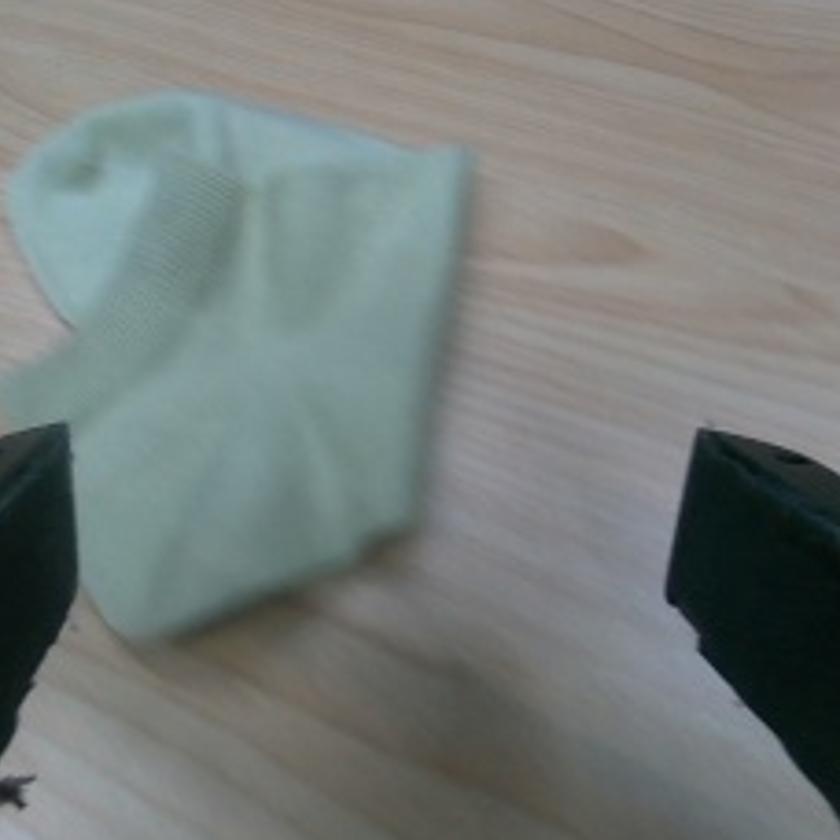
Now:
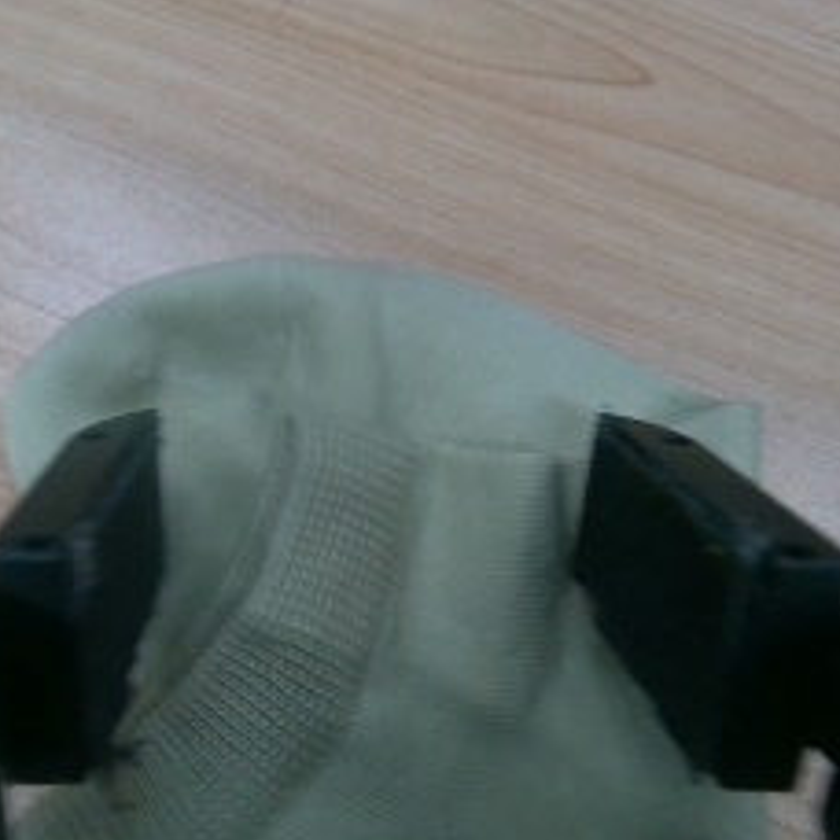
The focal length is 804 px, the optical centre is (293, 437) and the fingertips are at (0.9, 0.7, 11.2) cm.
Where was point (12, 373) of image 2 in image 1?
[17, 175]
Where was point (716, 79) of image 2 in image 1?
out of view
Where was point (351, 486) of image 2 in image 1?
[191, 197]
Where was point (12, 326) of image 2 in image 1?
[21, 152]
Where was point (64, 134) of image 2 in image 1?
[62, 50]
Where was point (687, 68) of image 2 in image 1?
out of view
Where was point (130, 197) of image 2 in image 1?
[98, 80]
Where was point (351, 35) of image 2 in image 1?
out of view
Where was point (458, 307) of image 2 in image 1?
[280, 118]
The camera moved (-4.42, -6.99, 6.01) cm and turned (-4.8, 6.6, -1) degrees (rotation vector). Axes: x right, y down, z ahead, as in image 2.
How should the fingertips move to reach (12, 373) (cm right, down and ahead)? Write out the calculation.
In image 1: (17, 175)
Lens distortion: small
Without the rotation = (17, 175) rotated by (4.8, -6.6, 1) degrees = (-97, 77)
Disparity in y = 77 - 373 = -296 px
Pixels from centre = 77 - 437 = -360 px
Depth = (focal length * move down - pixels from centre * move ahead) / disparity = (804 * (-6.99) - (-360) * 6.01) / (-296) = (-5619.96 - (-2163.6)) / (-296) = -3456.36 / (-296) = 11.7 cm
Right of the camera = (x - centre x) * depth / focal length = (12 - 293) * 11.7 / 804 = -4.1 cm
Down from the camera = (y - centre y) * depth / focal length = (373 - 437) * 11.7 / 804 = -0.9 cm
From the fingertips = (right, down, depth) - fingertips = (-4.1, -0.9, 11.7) - (0.9, 0.7, 11.2) = (-5.0, -1.6, 0.5) cm
Between the fingers? maybe
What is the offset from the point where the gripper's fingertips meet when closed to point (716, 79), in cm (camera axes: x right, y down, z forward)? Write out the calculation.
In image 1: out of view, so can't triangulate
Depth: about 13.8 cm
Right of the camera = (x - centre x) * depth / focal length = (716 - 293) * 13.8 / 804 = 7.3 cm
Down from the camera = (y - centre y) * depth / focal length = (79 - 437) * 13.8 / 804 = -6.1 cm
From the fingertips = (right, down, depth) - fingertips = (7.3, -6.1, 13.8) - (0.9, 0.7, 11.2) = (6.4, -6.8, 2.6) cm
Between the fingers? no
